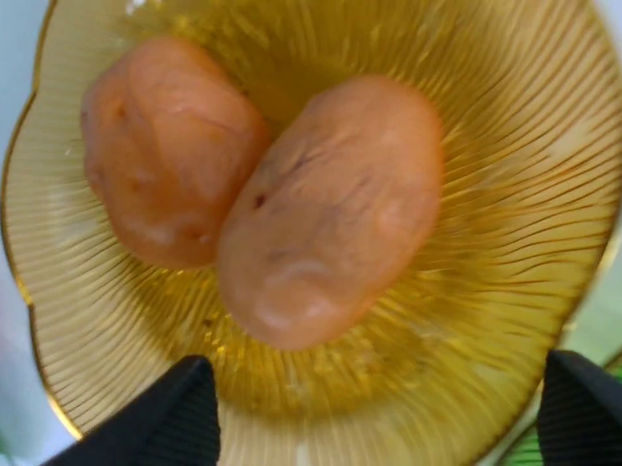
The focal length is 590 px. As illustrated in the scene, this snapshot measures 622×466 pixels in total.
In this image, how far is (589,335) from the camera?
0.183 metres

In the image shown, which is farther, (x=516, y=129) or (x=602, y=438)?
(x=516, y=129)

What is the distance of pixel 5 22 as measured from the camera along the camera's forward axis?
0.324 metres

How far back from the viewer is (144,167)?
193 millimetres

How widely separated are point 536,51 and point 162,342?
0.184m

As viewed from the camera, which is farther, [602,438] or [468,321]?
[468,321]

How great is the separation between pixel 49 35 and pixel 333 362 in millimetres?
173

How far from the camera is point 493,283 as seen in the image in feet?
0.642

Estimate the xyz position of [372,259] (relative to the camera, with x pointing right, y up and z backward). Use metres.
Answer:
(0.017, -0.007, -0.161)

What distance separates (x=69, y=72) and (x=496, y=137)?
0.576ft

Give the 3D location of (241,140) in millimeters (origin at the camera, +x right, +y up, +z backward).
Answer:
(-22, 30, -192)

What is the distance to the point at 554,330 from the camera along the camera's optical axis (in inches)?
6.96

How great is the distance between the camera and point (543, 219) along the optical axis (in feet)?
0.611

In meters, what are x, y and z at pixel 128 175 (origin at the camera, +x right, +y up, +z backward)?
(-0.059, 0.019, -0.196)

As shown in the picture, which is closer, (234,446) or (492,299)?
(492,299)

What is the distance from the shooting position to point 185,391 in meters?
0.102

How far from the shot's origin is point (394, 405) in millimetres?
209

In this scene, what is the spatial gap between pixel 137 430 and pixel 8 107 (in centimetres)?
28.5

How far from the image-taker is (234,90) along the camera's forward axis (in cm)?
20.2

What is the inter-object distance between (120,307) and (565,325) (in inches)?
7.05

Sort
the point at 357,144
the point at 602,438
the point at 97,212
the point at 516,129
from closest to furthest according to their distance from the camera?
1. the point at 602,438
2. the point at 357,144
3. the point at 516,129
4. the point at 97,212

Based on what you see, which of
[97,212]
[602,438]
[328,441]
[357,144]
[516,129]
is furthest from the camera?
[97,212]

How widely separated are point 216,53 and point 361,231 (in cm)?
12.5
